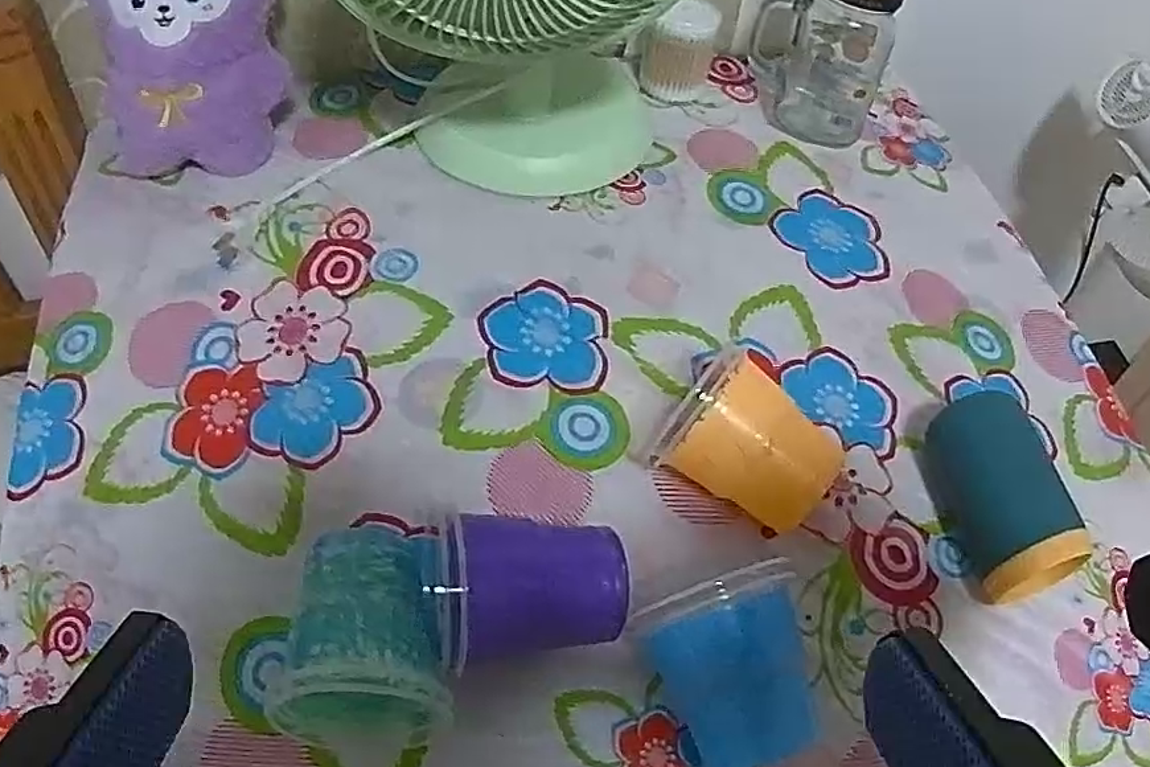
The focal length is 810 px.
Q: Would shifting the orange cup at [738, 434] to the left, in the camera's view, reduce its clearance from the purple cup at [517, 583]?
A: yes
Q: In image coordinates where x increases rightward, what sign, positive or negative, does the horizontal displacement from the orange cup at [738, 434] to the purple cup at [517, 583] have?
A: negative
